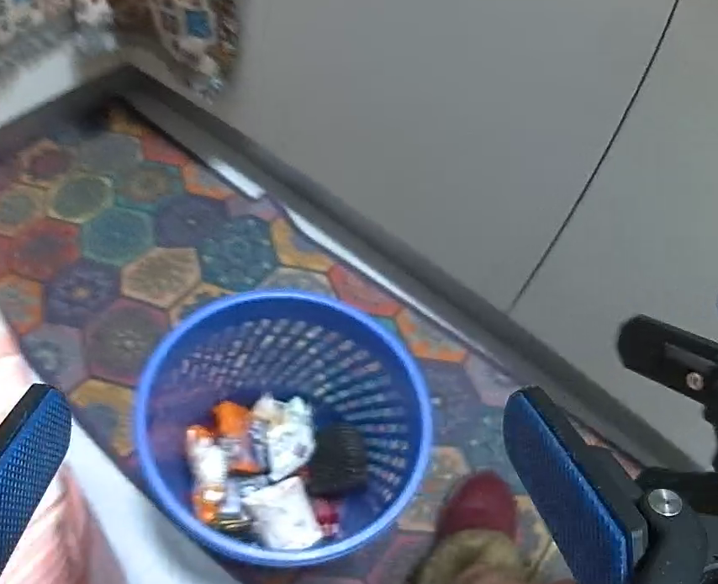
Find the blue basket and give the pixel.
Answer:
[397,358]

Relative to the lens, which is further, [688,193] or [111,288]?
[111,288]

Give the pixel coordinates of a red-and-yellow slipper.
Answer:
(472, 535)

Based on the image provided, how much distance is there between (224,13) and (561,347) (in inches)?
25.43

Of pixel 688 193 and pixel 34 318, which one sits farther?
pixel 34 318

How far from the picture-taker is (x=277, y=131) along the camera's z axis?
2.543 feet

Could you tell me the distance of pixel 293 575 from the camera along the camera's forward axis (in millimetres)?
529

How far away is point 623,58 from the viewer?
1.328 ft

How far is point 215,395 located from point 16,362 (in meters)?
0.320

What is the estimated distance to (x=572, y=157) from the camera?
0.507 meters

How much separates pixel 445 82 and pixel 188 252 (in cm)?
47.6

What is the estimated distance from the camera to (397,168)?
0.676 m

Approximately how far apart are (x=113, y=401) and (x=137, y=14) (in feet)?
1.979

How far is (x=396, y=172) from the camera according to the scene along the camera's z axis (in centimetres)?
68.0

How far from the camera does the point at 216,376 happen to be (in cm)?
48.8

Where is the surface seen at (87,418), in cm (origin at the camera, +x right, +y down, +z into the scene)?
(-34.9, 17.4, 60.6)

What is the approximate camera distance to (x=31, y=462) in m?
0.084

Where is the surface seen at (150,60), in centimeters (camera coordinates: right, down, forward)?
(-35.0, -39.5, 77.9)

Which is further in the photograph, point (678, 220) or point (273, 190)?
point (273, 190)
